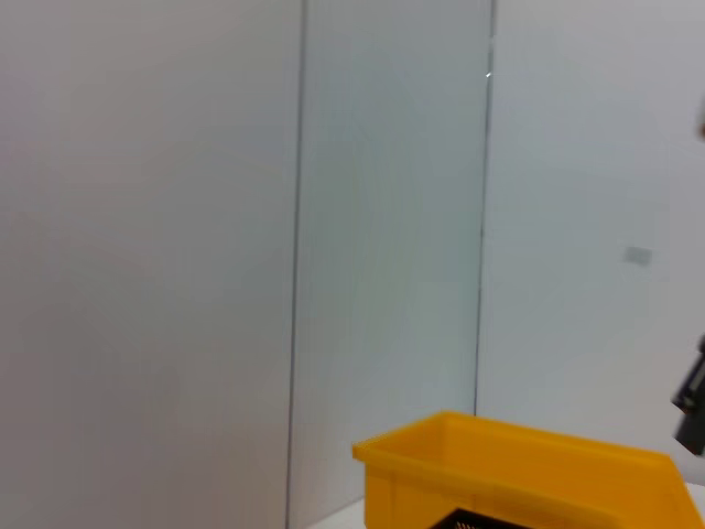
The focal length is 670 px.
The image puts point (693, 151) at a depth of 81 centimeters.
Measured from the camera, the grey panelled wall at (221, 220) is 53 centimeters away.
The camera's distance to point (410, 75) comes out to 77 centimeters.
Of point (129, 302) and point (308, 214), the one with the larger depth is point (308, 214).
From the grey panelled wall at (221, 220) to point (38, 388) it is 19 centimeters.
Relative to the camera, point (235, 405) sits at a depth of 56 centimeters.
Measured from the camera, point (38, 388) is 42 centimeters away.
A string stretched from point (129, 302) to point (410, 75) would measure 44 centimeters.
